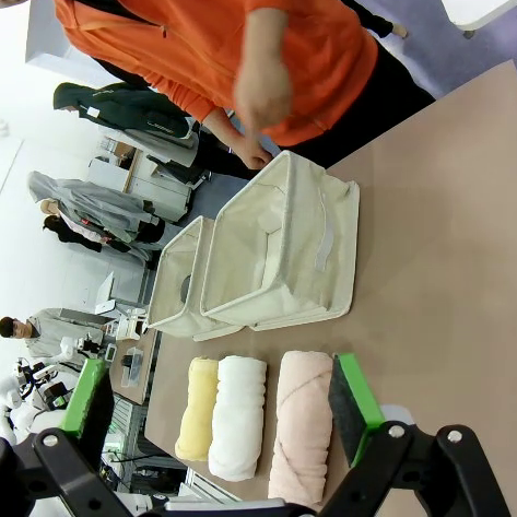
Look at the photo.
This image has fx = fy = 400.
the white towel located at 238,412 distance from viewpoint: 61.3 centimetres
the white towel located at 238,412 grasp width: 8.3 centimetres
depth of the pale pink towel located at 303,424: 47.2 centimetres
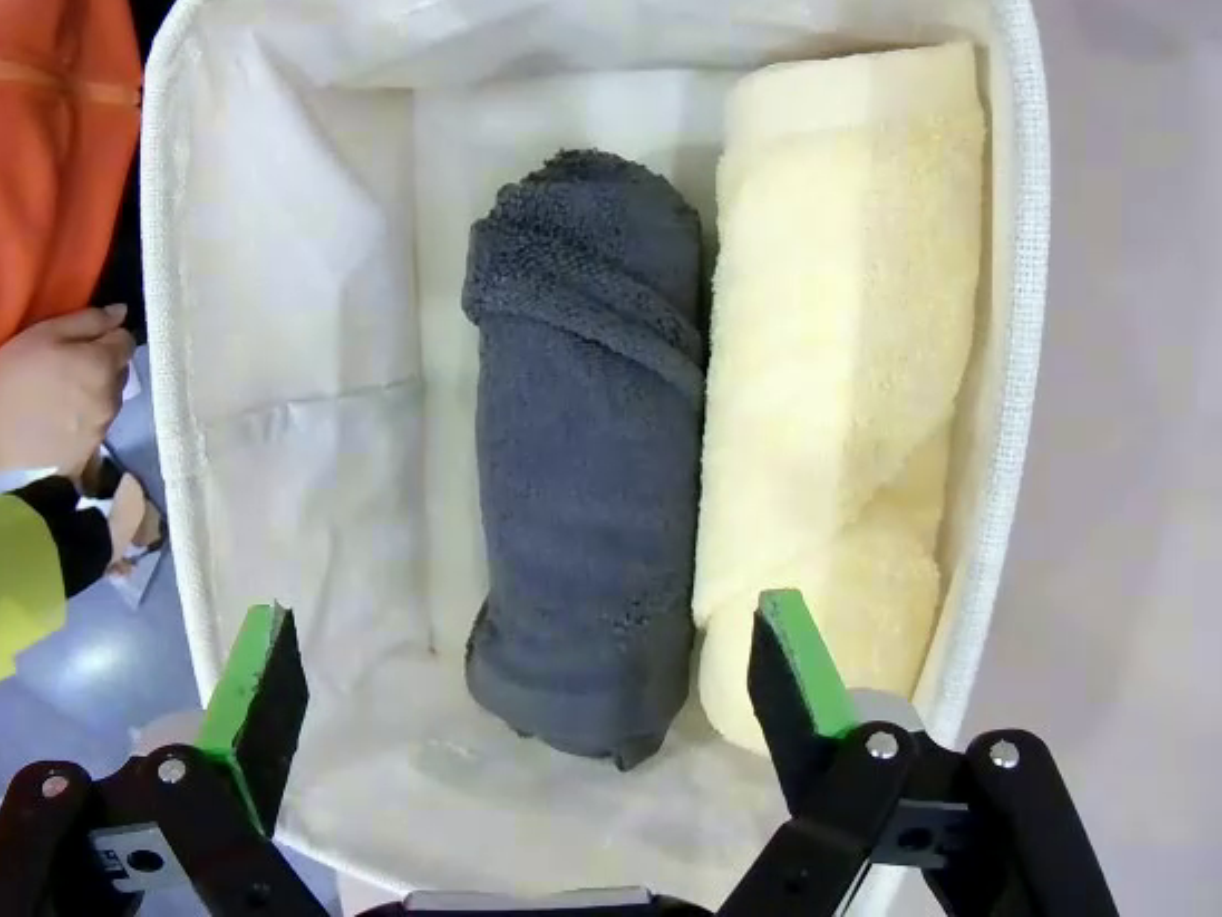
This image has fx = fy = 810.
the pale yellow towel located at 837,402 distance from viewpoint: 20.3 centimetres
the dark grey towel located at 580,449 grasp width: 7.2 centimetres
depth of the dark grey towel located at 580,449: 24.4 centimetres
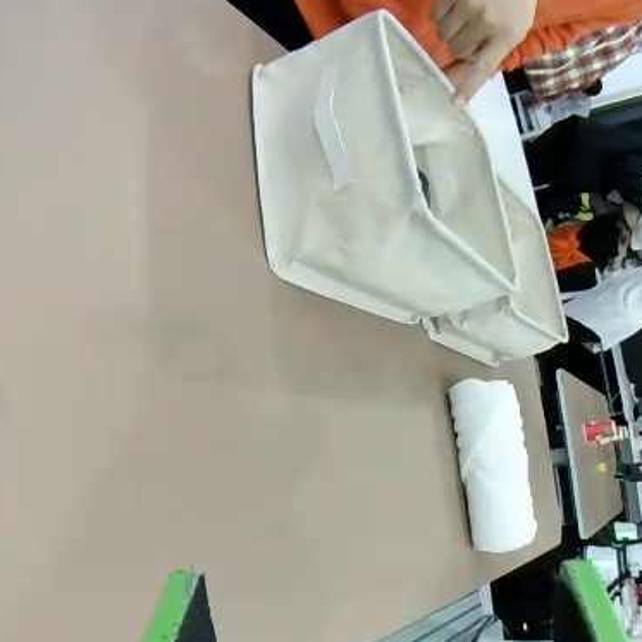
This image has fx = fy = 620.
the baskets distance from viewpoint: 45.3 centimetres
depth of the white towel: 73.4 centimetres
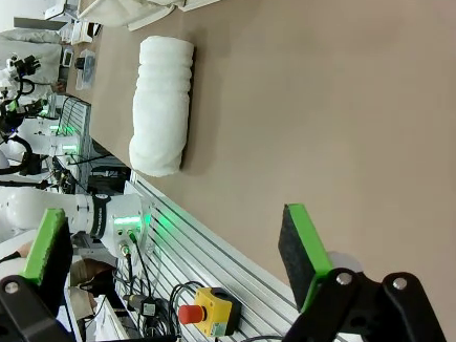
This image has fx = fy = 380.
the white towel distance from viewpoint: 55.1 centimetres
